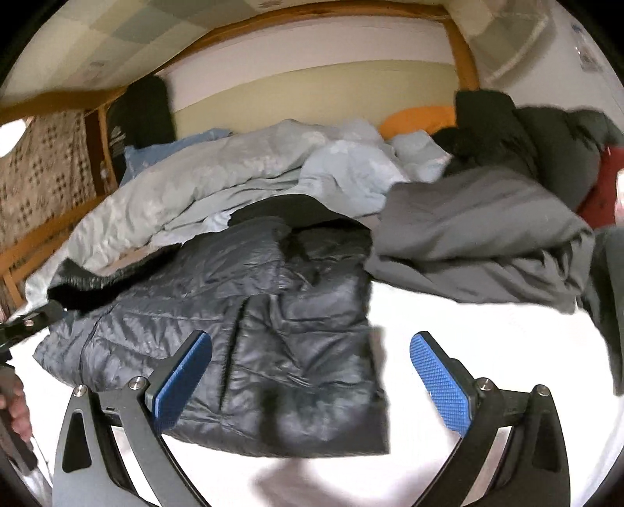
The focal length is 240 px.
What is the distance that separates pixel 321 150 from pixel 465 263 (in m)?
0.532

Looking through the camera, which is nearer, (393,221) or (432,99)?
(393,221)

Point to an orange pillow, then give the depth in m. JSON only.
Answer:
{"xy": [421, 117], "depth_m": 0.730}

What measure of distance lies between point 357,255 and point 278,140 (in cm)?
62.8

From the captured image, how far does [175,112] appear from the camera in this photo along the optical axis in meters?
0.920

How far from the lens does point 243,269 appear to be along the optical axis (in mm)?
281

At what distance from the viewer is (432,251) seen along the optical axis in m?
0.231

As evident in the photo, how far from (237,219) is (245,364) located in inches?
14.72

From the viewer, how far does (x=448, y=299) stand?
23.0 centimetres

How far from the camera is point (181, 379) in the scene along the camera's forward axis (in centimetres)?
7.5

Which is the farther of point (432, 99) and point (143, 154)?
point (143, 154)

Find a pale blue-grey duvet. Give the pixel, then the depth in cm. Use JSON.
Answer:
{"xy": [234, 175], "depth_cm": 68.4}

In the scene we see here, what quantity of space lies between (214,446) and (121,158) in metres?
1.528

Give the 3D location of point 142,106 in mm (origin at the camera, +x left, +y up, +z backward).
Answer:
(899, 841, -828)

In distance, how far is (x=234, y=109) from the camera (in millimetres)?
921

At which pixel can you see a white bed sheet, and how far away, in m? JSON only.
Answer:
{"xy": [449, 332], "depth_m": 0.191}

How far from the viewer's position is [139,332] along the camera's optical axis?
0.799ft

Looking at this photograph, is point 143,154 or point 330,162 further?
point 143,154

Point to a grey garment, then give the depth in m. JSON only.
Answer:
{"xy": [475, 226], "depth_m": 0.200}

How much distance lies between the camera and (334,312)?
0.201 metres

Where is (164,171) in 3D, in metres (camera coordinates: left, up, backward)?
(0.535, 0.337, -0.709)
